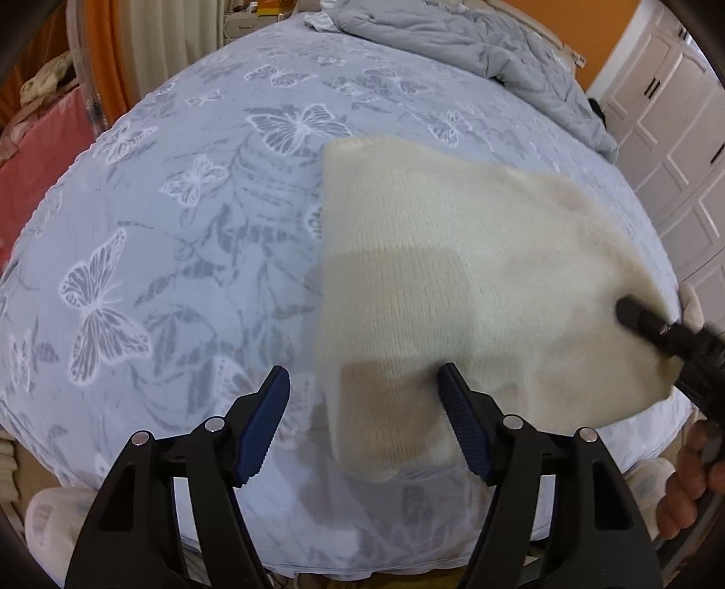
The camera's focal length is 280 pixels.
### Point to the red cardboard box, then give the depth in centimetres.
The camera can't see the red cardboard box from here.

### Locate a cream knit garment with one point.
(476, 281)

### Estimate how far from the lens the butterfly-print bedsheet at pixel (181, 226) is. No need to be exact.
20 centimetres

